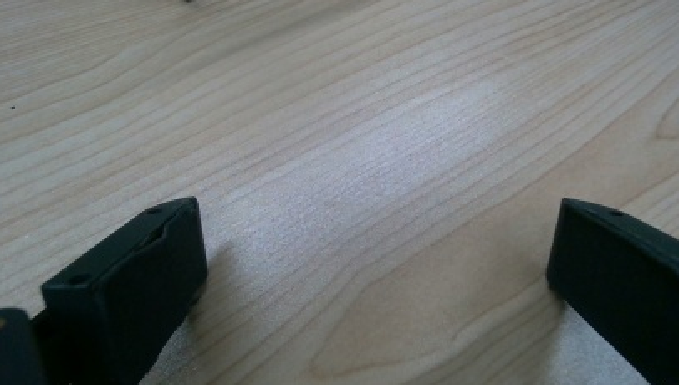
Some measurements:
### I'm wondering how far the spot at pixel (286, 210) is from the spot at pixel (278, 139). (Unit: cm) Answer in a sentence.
Going straight from the spot at pixel (278, 139) to the spot at pixel (286, 210) covers 2.5 centimeters.

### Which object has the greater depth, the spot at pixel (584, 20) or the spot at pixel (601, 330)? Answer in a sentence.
Of the spot at pixel (584, 20) and the spot at pixel (601, 330), the more remote from the camera is the spot at pixel (584, 20).

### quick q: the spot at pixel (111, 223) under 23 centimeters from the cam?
Yes.

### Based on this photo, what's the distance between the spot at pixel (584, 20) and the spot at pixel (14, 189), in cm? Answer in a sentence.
The segment joining the spot at pixel (584, 20) and the spot at pixel (14, 189) has a length of 20.9 centimeters.

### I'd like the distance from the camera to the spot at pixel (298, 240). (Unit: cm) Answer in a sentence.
Looking through the camera, the spot at pixel (298, 240) is about 10.2 centimeters away.

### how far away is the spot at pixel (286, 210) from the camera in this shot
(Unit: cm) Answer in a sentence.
By my estimate, the spot at pixel (286, 210) is 10.6 centimeters from the camera.

